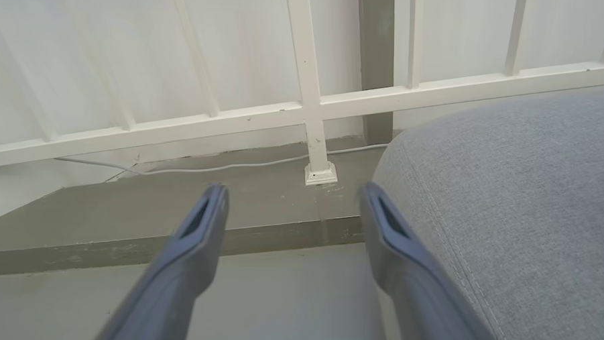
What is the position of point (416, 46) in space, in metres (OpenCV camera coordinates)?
(0.205, -0.221, 0.596)

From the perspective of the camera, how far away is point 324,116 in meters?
0.662

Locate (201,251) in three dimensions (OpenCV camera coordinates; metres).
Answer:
(-0.025, 0.021, 0.081)

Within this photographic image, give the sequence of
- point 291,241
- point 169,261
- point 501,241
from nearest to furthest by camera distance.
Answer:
point 169,261 → point 501,241 → point 291,241

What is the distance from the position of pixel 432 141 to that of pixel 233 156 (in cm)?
64.2

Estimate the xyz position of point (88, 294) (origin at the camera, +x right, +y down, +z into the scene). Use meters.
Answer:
(-0.440, 0.259, 0.642)

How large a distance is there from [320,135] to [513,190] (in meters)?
0.455

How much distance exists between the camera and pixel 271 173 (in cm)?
79.5

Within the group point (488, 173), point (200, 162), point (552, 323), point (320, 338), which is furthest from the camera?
point (200, 162)

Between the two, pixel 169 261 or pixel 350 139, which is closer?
pixel 169 261

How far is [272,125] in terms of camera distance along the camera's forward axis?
67.1 centimetres

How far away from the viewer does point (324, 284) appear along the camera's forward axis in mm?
600

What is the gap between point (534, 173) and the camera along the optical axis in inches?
10.23

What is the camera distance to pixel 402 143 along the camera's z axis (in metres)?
0.378

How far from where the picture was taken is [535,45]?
2.675 feet

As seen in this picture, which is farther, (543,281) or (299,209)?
(299,209)

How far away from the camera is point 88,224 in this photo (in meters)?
0.718

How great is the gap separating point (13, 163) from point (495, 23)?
3.842 ft

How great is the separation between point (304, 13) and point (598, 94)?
16.40 inches

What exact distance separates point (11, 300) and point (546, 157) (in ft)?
3.130

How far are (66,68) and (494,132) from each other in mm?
966

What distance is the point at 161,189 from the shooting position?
0.805 metres

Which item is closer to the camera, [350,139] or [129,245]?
[129,245]
